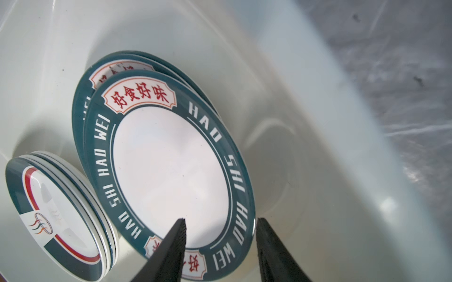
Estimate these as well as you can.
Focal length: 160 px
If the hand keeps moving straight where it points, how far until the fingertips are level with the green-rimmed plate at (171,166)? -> About 2.2 in.
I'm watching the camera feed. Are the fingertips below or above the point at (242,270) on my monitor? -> The fingertips appear above the point at (242,270) in the photo.
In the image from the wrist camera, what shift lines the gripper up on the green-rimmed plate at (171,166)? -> Shift 1.7 in left and 0.0 in up.
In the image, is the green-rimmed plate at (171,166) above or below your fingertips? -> In the image, the green-rimmed plate at (171,166) is above the fingertips.
